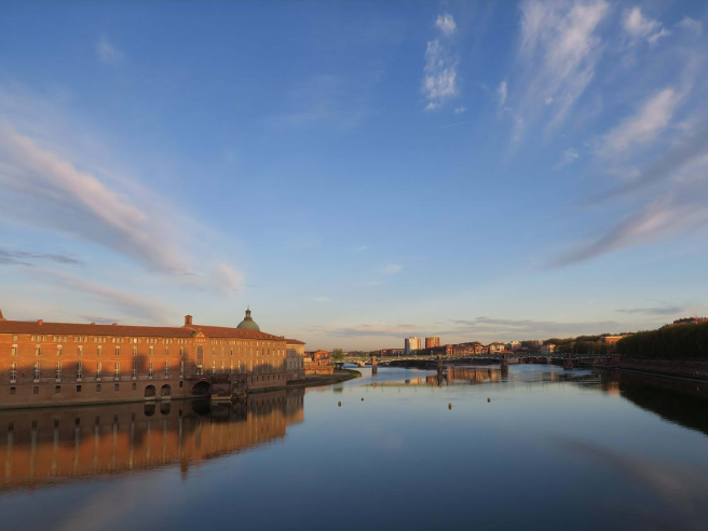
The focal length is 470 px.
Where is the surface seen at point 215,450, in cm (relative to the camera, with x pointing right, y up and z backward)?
(-1560, -2086, -5270)

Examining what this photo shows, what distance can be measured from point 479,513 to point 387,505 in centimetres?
665

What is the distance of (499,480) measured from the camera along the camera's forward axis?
133 feet

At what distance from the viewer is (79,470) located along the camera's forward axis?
1761 inches

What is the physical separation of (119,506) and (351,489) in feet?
58.2

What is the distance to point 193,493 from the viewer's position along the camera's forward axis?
124 ft

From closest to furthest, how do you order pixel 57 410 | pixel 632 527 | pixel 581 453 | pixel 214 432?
pixel 632 527 < pixel 581 453 < pixel 214 432 < pixel 57 410

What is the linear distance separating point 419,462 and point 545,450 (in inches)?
605

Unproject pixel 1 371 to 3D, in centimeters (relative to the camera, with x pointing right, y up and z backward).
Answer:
(-5835, -1765, -7770)

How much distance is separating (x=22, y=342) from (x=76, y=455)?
4094 centimetres

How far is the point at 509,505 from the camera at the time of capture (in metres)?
34.4

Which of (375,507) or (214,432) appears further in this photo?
(214,432)

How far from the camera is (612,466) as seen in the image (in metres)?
44.3

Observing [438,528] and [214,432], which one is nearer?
[438,528]

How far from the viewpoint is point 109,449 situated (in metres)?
52.8

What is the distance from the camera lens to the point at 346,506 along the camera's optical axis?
115ft

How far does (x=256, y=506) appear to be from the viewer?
3483 centimetres

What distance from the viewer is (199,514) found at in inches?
1310

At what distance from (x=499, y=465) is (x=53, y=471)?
42.4 metres

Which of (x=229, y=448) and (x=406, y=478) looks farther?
(x=229, y=448)

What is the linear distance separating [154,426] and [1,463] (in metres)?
21.4

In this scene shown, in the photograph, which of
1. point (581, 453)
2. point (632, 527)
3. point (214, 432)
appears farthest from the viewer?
point (214, 432)

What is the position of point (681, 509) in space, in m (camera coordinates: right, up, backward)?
(23.04, -17.21, -32.81)
